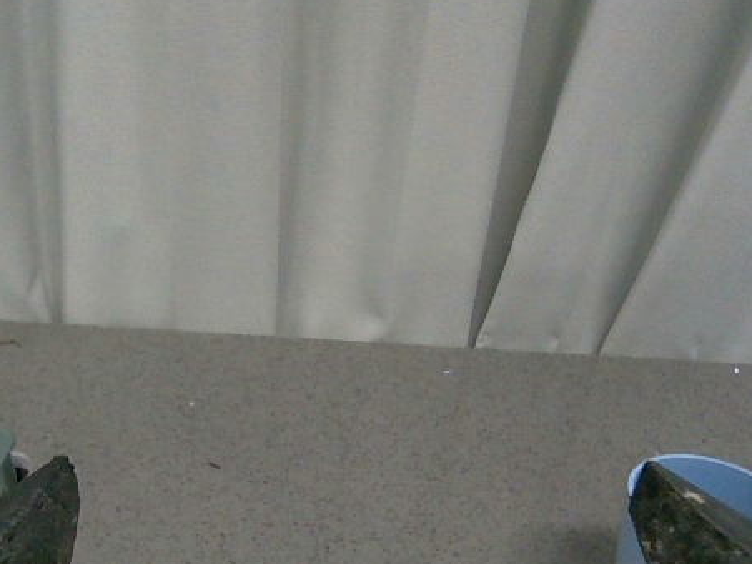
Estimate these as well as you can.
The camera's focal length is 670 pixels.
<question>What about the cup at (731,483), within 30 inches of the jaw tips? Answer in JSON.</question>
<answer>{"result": true}</answer>
